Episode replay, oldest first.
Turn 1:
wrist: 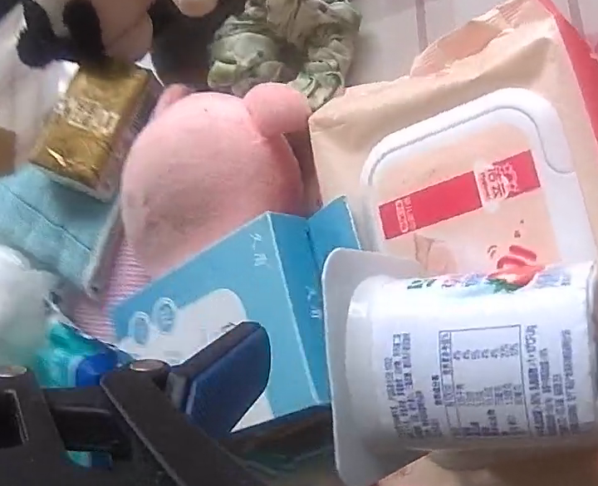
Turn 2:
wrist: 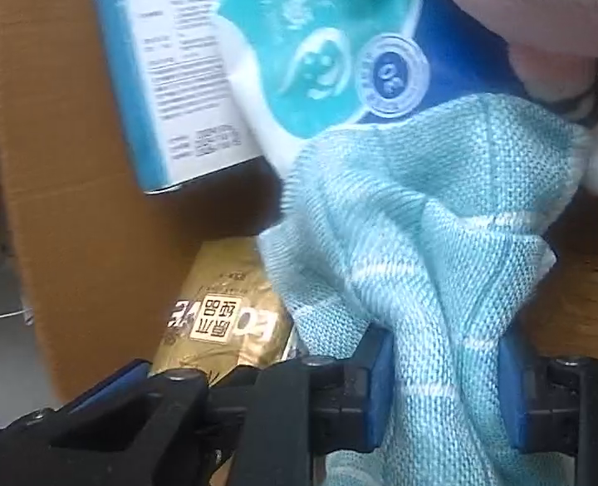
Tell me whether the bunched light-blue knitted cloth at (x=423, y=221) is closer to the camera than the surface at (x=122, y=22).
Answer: Yes.
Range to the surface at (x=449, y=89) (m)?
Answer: 0.127 m.
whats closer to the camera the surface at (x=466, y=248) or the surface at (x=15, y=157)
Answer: The surface at (x=466, y=248).
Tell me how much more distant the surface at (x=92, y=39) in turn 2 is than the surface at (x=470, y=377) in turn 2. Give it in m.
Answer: 0.067 m.
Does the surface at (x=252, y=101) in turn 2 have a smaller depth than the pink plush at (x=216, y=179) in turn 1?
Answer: Yes.
